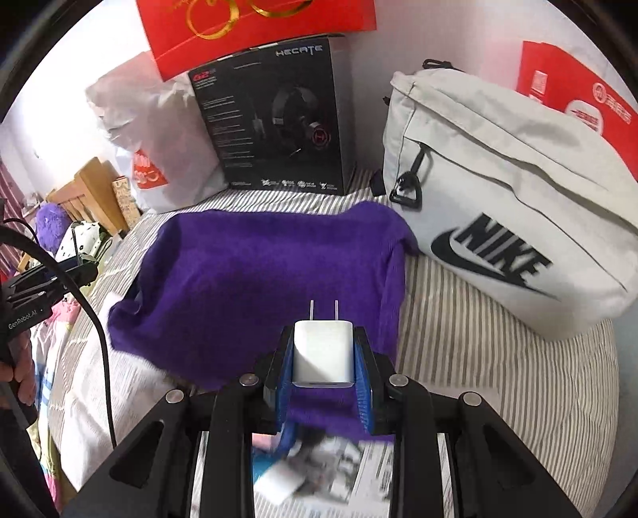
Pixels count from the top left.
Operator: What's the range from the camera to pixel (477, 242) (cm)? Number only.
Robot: 19.3
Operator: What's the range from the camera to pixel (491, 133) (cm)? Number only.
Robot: 15.3
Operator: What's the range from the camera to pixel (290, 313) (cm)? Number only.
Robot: 24.5
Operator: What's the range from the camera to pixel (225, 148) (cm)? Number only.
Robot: 33.0
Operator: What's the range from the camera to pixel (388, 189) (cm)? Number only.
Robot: 25.7
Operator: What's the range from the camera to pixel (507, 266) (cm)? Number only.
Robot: 17.8
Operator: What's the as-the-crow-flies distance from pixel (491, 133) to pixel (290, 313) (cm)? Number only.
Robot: 26.0
